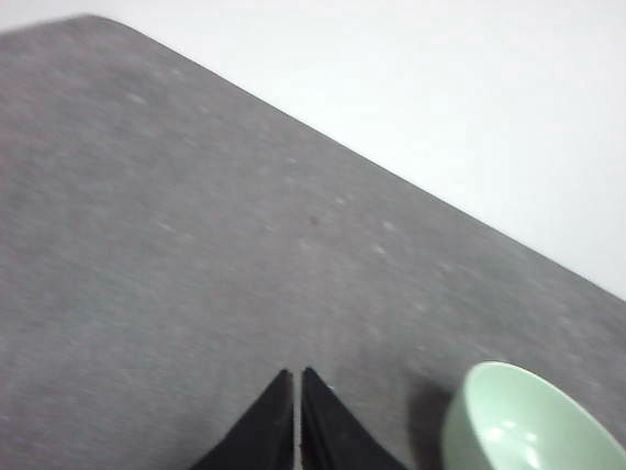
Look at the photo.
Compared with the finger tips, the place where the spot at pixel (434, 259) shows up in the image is higher.
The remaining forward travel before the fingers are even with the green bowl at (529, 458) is 16.4 cm.
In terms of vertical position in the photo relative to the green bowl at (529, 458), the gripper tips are further up.
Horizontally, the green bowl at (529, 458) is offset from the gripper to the right.
